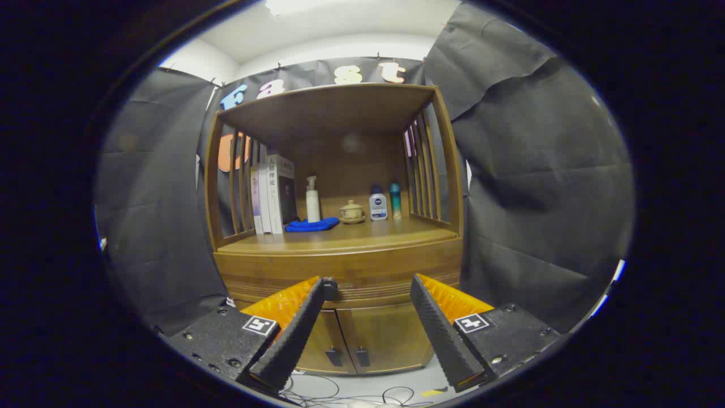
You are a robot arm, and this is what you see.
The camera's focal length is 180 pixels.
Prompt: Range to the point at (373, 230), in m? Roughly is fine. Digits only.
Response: 0.47

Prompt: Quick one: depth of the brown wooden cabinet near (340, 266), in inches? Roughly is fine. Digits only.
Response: 12

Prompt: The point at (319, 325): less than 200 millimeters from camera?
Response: Nope.

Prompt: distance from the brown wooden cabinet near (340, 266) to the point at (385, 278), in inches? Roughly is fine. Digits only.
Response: 4

